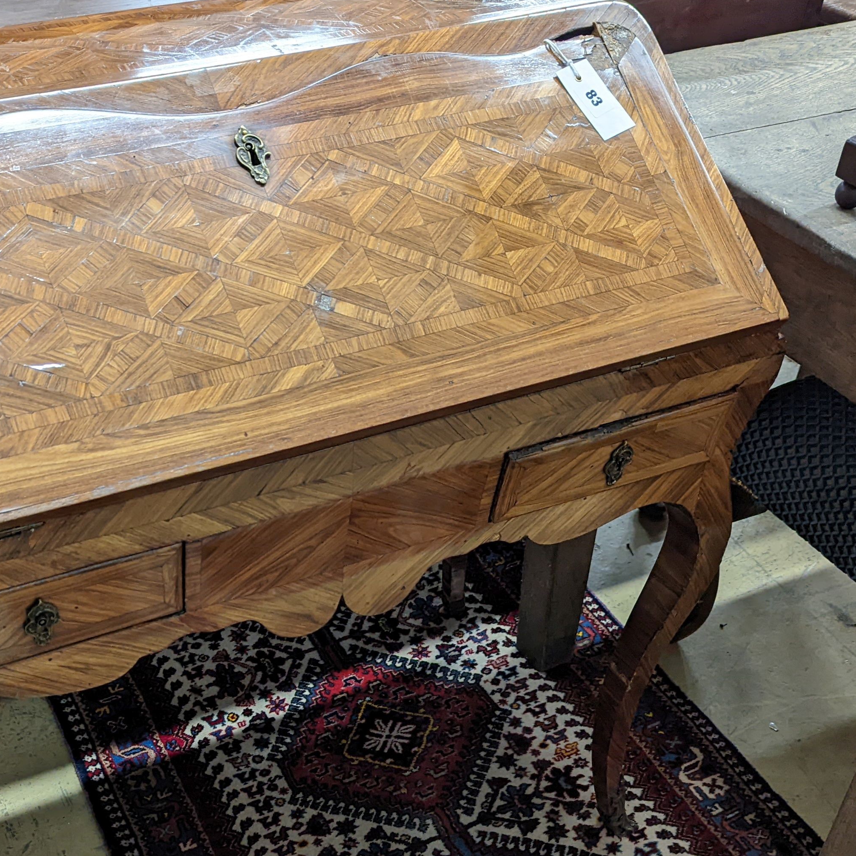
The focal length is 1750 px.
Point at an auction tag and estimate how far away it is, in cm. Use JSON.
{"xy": [595, 99], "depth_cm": 166.0}
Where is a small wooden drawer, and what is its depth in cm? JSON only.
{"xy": [23, 612], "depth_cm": 146.3}
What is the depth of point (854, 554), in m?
1.833
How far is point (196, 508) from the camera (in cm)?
146.0
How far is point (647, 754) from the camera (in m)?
2.172
